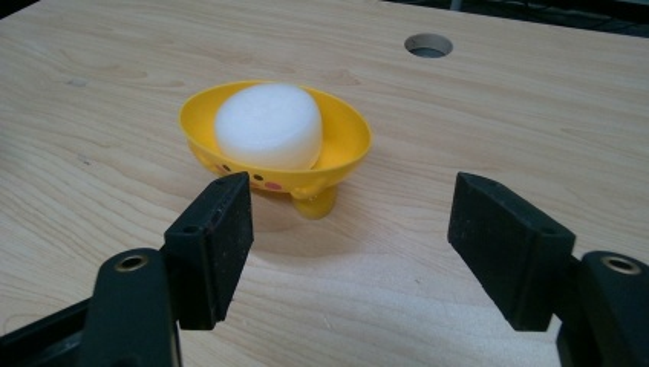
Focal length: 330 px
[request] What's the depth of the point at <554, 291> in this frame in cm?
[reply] about 7.0 cm
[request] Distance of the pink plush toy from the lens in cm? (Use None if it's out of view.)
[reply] None
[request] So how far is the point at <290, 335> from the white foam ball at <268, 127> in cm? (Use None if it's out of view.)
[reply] about 11.5 cm
